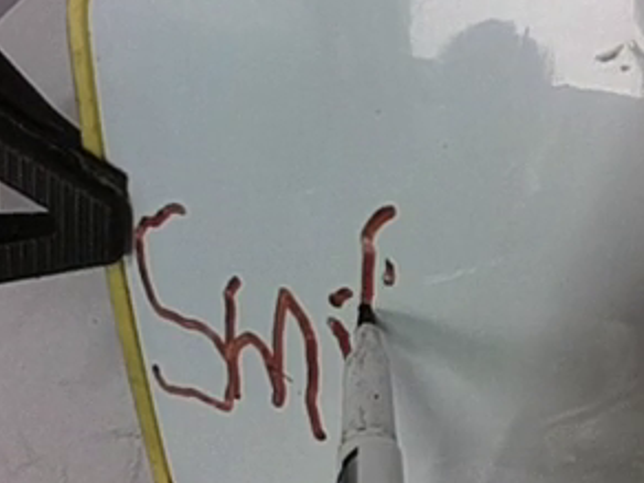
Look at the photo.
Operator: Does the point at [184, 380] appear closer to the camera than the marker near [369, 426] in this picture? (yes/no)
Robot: No
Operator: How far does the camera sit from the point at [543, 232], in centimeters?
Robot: 12.2
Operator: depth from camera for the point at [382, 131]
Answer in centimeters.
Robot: 12.8
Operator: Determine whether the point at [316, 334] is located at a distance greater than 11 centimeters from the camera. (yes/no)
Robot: Yes
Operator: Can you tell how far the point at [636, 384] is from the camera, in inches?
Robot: 4.9
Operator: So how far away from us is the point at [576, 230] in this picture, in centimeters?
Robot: 11.9
